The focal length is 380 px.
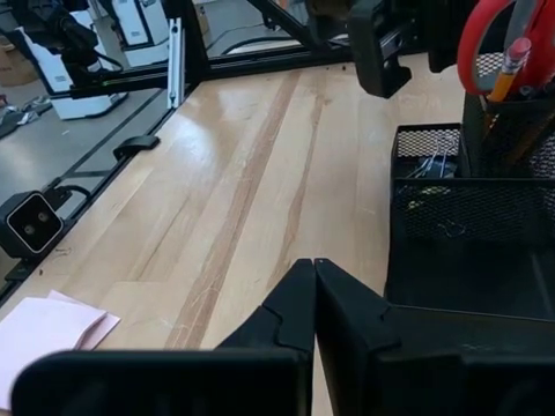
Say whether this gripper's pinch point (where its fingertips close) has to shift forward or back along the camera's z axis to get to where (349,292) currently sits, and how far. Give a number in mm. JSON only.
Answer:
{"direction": "back", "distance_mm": 30}

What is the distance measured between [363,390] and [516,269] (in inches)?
8.68

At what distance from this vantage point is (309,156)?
39.3 centimetres

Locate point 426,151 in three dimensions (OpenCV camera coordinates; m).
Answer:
(0.131, -0.049, 0.330)

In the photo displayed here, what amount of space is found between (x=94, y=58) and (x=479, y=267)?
28.75 inches

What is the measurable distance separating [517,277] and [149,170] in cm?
37.2

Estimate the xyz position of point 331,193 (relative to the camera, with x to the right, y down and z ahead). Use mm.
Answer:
(48, -13, 336)

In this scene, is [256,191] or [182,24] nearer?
[256,191]

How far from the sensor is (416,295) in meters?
0.236

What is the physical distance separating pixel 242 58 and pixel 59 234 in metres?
0.444

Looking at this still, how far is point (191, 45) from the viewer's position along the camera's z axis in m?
0.626

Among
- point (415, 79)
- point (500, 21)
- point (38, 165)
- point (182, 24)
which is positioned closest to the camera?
point (500, 21)

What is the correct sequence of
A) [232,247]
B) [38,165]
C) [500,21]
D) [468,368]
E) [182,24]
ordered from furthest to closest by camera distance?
[38,165] → [182,24] → [232,247] → [500,21] → [468,368]

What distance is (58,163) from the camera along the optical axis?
2382 mm

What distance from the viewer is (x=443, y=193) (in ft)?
0.807

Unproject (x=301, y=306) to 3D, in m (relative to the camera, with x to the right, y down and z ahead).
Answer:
(0.005, 0.019, 0.073)

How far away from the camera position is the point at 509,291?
22.4cm

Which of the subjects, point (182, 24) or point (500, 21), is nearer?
point (500, 21)

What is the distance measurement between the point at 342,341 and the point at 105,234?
330mm

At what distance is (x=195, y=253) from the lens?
306 millimetres

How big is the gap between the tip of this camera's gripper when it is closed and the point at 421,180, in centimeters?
16.4

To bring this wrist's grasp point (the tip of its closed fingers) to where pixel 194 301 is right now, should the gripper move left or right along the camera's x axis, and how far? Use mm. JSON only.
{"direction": "left", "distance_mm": 69}

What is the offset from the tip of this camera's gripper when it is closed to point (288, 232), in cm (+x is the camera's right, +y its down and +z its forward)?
(-0.1, 0.1, 19.7)

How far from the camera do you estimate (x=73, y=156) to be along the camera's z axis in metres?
2.417

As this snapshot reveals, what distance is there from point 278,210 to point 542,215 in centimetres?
19.3

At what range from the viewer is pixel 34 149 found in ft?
8.626

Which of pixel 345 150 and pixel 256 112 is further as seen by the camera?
pixel 256 112
